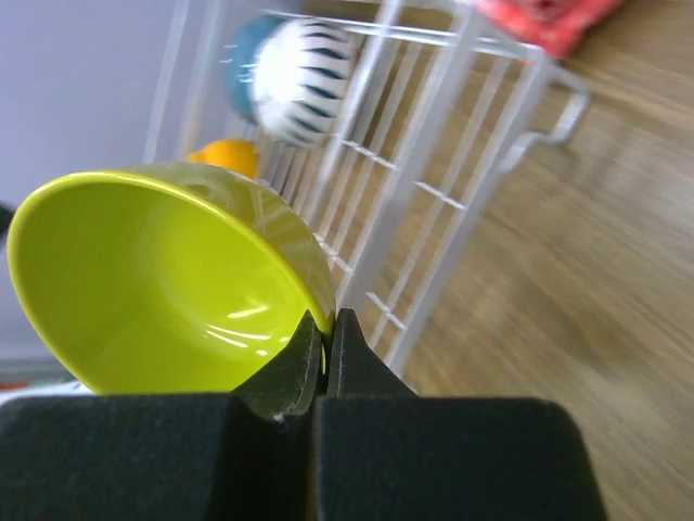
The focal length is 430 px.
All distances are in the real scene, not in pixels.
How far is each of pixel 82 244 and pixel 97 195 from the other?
2.2 cm

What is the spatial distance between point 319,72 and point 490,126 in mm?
137

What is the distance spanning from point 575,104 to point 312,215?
0.28m

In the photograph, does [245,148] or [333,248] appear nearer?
[333,248]

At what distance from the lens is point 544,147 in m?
0.25

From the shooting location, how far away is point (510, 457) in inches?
1.22

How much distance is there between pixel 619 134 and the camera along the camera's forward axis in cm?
21.9

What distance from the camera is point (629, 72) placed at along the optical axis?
0.714 feet

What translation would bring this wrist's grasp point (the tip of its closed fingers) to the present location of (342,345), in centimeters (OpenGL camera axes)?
(0.4, -0.1, 4.3)

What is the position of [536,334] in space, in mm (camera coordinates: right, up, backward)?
(108, -42, -247)

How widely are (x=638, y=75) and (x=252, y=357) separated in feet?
0.77

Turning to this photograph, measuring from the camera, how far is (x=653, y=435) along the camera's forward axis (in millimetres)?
196

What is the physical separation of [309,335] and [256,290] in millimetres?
71

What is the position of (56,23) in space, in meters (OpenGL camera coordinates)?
(-0.338, 0.276, -0.485)

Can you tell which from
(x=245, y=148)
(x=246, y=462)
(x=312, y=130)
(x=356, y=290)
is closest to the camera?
(x=246, y=462)

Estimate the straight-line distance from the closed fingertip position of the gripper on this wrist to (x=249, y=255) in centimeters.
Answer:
4.7

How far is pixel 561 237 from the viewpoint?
240 mm

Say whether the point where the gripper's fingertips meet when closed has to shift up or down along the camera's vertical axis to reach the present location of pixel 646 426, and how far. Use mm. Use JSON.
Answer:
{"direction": "down", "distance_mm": 57}

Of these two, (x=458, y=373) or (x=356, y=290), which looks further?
(x=458, y=373)

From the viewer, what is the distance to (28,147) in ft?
1.80

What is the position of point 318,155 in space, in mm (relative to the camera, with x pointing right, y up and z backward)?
(-34, 117, -465)

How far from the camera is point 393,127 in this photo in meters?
0.37

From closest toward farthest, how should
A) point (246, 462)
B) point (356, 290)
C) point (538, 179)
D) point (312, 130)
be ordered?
point (246, 462)
point (356, 290)
point (538, 179)
point (312, 130)

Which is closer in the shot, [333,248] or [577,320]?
[577,320]

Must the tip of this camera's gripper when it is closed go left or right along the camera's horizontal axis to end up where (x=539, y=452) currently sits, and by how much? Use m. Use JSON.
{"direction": "right", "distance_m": 0.020}

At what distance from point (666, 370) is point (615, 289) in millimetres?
43

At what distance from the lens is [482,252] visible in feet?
0.93
